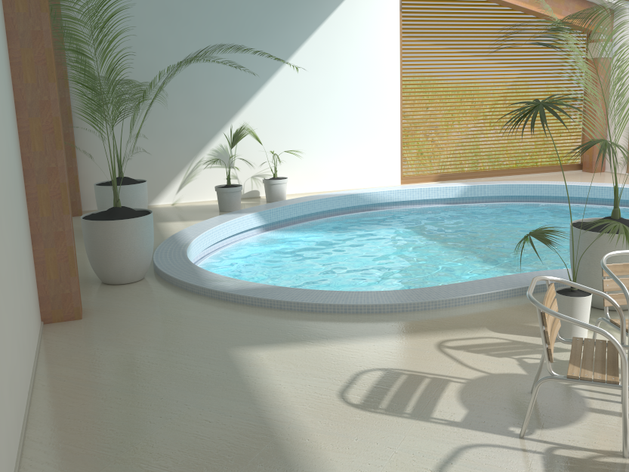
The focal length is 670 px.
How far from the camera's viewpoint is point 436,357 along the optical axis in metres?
4.44

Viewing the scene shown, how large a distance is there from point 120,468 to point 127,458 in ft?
0.31

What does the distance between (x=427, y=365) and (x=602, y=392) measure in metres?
1.06

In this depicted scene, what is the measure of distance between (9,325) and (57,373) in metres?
0.94

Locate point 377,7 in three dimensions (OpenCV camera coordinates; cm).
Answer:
(106, -385, 1123)

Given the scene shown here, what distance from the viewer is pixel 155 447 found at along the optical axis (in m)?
3.46

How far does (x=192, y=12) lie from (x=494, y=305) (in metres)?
7.15

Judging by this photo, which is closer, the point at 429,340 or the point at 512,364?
the point at 512,364

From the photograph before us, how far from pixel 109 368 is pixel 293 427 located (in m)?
1.52

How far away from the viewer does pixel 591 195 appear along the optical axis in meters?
11.0

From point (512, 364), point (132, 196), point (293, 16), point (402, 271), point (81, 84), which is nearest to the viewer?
point (512, 364)

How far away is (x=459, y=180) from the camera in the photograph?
1238 cm

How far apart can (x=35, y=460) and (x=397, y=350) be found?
2321mm

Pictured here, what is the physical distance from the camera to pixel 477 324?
5020mm

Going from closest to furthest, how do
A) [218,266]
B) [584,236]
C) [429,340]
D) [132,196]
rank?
[429,340], [584,236], [218,266], [132,196]

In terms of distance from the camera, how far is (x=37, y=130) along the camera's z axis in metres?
5.08

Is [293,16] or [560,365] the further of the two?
[293,16]

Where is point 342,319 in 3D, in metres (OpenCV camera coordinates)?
(0.22, 0.65, 5.24)

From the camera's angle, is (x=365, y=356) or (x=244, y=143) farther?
(x=244, y=143)

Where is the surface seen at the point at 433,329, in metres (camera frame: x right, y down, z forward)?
(0.88, 0.69, 4.94)

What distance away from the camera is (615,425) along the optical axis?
3.48 meters

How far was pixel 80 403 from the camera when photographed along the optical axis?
13.1ft

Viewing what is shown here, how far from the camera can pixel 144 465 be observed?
3.30m
